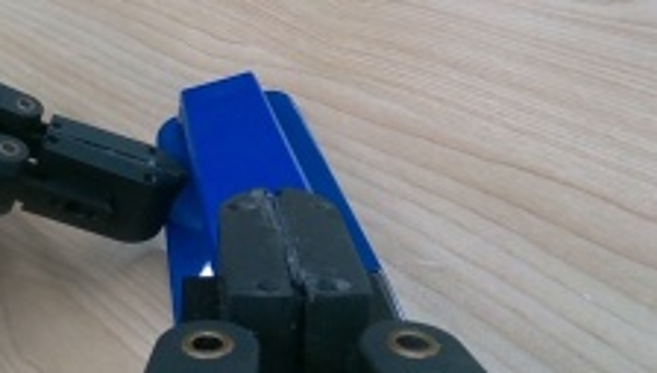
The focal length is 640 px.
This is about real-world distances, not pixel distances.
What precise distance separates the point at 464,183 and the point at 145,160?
96 mm

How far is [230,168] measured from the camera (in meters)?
0.140

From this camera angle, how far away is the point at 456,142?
21.2 cm

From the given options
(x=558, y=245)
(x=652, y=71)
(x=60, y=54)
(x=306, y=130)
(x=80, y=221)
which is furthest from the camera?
(x=60, y=54)

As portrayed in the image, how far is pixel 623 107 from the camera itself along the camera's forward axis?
0.713 feet

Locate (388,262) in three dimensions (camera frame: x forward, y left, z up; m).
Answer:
(0.183, -0.016, -0.022)

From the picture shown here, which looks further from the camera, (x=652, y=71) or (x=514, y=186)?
(x=652, y=71)

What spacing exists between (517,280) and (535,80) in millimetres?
81

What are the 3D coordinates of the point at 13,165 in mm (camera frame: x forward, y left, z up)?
(144, 76, 5)

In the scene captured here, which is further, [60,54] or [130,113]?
[60,54]

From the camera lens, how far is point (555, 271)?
0.179m

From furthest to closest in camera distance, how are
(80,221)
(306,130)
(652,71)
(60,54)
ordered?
(60,54) > (652,71) > (306,130) > (80,221)

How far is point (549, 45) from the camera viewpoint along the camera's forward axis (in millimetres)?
240

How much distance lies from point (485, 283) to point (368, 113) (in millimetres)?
74

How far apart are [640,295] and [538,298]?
0.95 inches

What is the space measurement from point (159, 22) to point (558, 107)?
6.34 inches

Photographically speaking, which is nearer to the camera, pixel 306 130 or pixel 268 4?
pixel 306 130

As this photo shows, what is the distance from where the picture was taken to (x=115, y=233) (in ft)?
0.556

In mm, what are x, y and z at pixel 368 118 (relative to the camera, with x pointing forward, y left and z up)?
(222, -12, 23)

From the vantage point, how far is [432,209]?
19.5 centimetres

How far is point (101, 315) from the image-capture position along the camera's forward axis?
17.6 cm

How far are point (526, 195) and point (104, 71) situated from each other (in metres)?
0.166

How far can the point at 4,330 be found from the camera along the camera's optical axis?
174mm
